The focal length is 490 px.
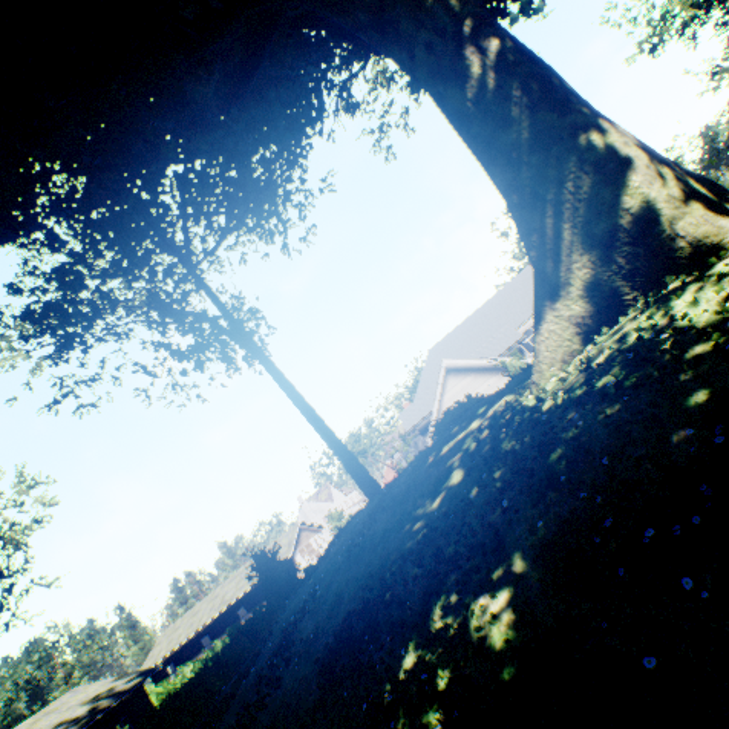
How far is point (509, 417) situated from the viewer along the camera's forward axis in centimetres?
838

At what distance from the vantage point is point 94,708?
25164 millimetres

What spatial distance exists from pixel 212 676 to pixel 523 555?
67.4ft

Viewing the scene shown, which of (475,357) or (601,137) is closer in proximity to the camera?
(601,137)

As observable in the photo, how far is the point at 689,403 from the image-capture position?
5.32 meters

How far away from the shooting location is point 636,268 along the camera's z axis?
7867 millimetres

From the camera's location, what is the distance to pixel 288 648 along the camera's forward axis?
33.6 ft

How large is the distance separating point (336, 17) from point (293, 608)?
47.2 ft

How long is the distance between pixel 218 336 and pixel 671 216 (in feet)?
61.1

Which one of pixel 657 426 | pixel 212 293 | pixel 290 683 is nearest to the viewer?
pixel 657 426

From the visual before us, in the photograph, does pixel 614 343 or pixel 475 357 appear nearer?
pixel 614 343

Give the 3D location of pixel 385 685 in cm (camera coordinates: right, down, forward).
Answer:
(23, 398, 626)

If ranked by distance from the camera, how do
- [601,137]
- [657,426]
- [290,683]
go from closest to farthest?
[657,426], [601,137], [290,683]

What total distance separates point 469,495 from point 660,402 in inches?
125

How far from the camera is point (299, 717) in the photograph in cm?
749

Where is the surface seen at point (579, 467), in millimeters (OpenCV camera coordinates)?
(2470, 1194, 6022)

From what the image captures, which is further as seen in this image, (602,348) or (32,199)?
(32,199)

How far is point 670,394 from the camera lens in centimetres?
560

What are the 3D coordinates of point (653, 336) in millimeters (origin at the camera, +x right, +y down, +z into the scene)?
(3506, -359, 6395)

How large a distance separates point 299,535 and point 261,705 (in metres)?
44.4

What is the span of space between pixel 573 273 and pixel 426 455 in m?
5.41

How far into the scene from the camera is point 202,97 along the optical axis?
15.2m

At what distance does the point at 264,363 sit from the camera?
21152 mm
